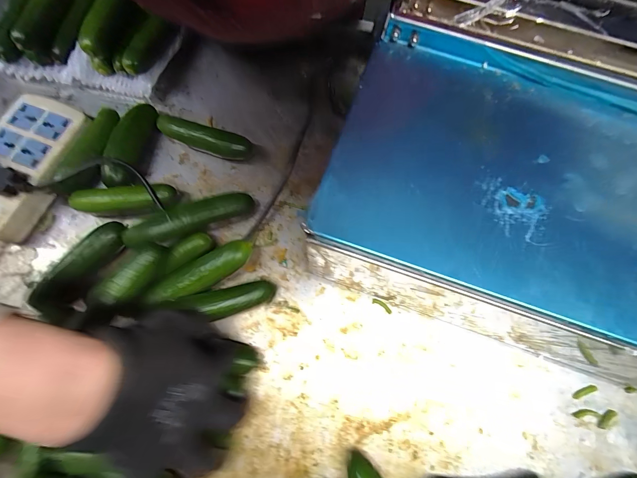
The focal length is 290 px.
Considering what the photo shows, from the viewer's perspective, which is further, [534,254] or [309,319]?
[309,319]

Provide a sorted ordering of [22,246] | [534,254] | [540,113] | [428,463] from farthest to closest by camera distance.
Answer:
[22,246]
[428,463]
[540,113]
[534,254]

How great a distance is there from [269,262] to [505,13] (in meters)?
0.326

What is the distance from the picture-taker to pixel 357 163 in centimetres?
20.0

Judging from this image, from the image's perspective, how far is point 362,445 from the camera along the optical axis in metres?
0.297

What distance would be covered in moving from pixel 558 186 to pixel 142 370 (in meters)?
0.302

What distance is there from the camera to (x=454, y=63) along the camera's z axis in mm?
224

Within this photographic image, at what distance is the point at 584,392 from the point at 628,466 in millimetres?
74

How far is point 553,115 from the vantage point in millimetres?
215

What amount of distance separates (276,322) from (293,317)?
0.067 ft

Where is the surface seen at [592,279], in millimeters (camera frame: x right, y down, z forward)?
(172, 26, 180)

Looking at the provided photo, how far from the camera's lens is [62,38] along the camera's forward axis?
38.1 centimetres

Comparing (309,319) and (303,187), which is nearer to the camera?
(309,319)

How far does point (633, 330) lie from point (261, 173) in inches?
14.44

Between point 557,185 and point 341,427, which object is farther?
point 341,427

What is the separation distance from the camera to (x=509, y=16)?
24.0 centimetres

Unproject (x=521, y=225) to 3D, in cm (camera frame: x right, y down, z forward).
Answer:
(13.4, -0.9, 18.9)

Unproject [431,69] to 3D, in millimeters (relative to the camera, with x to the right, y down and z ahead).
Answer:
(88, -133, 224)

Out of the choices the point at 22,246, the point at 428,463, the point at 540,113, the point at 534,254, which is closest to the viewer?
the point at 534,254

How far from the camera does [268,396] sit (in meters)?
0.309

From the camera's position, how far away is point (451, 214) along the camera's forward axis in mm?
191

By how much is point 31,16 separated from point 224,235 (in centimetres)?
36.8
